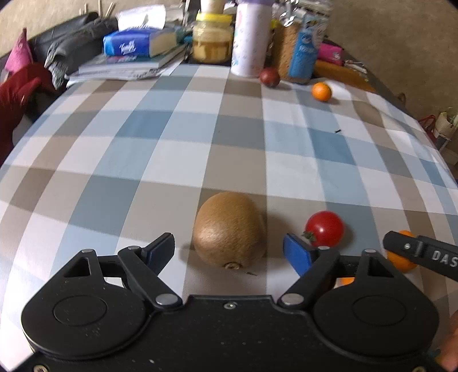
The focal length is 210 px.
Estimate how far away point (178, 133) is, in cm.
24.9
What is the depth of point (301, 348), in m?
0.039
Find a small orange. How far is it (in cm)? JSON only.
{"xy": [322, 92], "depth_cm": 32.8}
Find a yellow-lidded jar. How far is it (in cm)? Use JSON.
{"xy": [213, 31], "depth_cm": 34.4}
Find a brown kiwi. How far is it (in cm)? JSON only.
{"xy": [229, 229], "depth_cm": 13.1}
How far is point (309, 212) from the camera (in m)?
0.196
